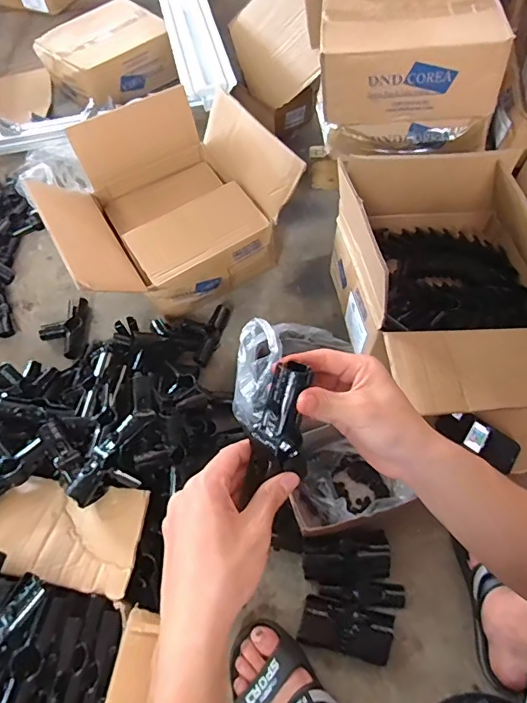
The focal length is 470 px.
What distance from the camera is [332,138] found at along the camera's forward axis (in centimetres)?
96.1

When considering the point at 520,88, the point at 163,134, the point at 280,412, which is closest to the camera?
the point at 280,412

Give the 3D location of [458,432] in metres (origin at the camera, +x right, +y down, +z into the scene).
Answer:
(0.352, 0.143, 0.839)

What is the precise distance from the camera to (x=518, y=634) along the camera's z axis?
62.4 cm

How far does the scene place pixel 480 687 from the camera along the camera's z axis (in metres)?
0.69

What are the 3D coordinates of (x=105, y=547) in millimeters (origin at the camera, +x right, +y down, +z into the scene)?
(-216, 268, 686)

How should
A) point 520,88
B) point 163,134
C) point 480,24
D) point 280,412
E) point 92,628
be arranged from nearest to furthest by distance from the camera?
point 280,412 → point 92,628 → point 480,24 → point 520,88 → point 163,134

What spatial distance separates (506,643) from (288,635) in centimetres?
30.1

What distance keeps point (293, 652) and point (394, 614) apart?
16.0 centimetres

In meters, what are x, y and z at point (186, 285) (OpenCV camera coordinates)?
(-0.149, -0.132, 0.921)

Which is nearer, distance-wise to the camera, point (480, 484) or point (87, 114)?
point (480, 484)

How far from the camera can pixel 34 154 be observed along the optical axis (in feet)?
3.76

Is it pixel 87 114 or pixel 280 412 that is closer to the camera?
pixel 280 412

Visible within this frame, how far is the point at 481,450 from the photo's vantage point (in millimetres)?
829

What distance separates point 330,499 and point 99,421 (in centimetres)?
37.8

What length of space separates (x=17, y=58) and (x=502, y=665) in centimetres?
205.7

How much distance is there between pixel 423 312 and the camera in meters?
0.78

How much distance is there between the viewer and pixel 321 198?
1166 mm

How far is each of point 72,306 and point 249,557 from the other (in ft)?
2.70

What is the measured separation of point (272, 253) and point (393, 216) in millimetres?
286

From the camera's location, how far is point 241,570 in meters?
0.33

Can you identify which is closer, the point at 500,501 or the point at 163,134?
the point at 500,501

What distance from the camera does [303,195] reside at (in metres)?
1.18
